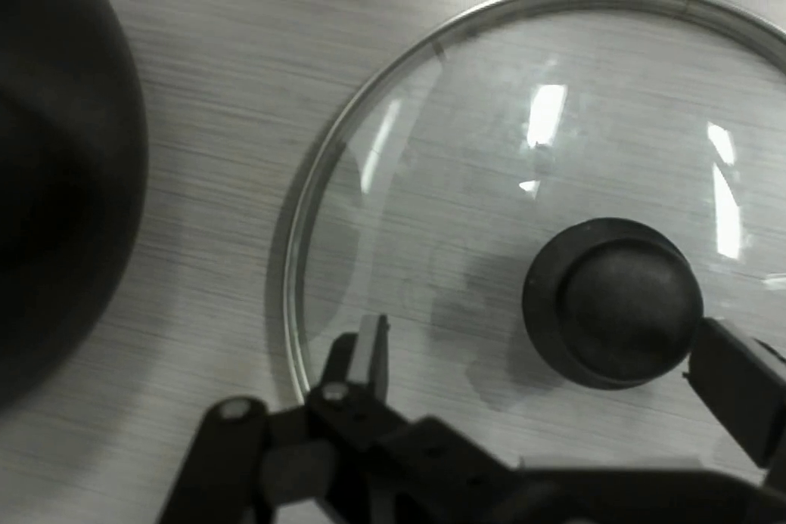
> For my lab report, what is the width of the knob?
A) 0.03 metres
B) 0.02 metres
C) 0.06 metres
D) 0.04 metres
C)
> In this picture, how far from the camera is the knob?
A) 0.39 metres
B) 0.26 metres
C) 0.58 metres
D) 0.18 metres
D)
